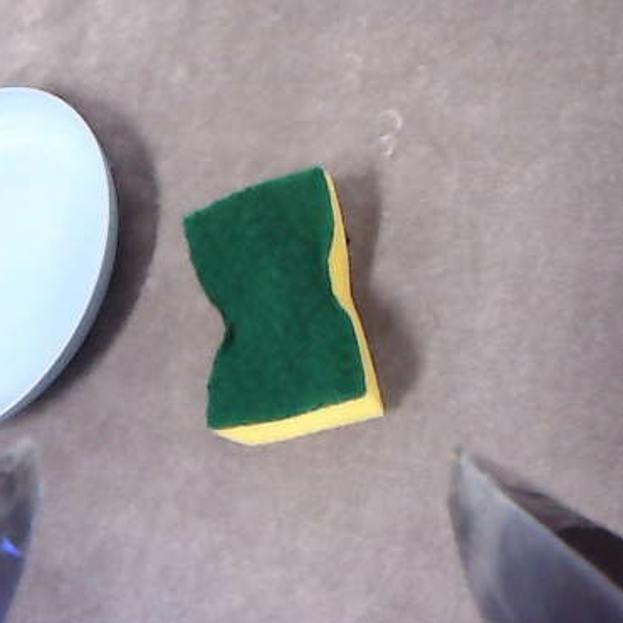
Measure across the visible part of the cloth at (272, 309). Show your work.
Physical size ~ 10.4 cm
Endpoints: (246, 189), (300, 435)
Size in the image = sqrt((300 - 246)**2 + (435 - 189)**2) = 252 px
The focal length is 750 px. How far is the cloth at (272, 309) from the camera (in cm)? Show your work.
Distance = focal length * physical size / size in the image = 750 * 10.4 / 252 = 31.0 cm
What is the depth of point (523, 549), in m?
0.087
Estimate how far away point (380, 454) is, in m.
0.296
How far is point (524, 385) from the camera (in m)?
0.278
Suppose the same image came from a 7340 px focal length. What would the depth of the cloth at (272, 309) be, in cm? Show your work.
Distance = focal length * physical size / size in the image = 7340 * 10.4 / 252 = 302.9 cm
